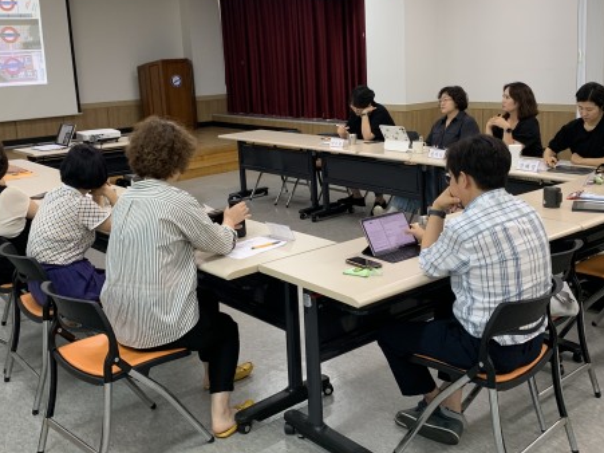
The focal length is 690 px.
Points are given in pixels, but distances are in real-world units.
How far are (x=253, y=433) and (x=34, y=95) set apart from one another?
842 cm

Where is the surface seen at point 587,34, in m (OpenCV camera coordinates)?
(2.72, -1.83, 6.39)

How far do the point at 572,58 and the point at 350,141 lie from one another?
2597mm

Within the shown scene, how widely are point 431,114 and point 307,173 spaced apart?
8.37 ft

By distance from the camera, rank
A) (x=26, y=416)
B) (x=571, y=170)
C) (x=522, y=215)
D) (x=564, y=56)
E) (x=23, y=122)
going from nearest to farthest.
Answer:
(x=522, y=215) → (x=26, y=416) → (x=571, y=170) → (x=564, y=56) → (x=23, y=122)

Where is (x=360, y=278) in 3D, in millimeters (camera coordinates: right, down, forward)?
(214, 185, 2500)

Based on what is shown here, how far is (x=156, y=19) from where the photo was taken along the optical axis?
11.1 metres

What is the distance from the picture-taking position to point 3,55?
31.2ft

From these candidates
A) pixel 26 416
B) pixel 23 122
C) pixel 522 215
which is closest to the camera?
pixel 522 215

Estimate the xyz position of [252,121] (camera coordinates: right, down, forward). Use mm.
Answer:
(-806, -1719, 11204)

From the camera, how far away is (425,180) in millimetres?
5156

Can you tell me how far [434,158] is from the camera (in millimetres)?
5027

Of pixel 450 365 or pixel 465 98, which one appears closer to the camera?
pixel 450 365

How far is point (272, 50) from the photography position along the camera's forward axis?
10.5 m

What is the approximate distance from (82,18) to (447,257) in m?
9.49

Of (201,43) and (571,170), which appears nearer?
(571,170)

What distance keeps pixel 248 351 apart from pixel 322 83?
681 centimetres

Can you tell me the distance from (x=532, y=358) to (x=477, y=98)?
5946mm

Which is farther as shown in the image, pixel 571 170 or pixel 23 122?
pixel 23 122

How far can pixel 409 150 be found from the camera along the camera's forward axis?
17.9 ft

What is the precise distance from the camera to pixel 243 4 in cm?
1086

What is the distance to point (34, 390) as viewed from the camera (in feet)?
11.0

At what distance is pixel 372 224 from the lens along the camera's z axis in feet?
8.98
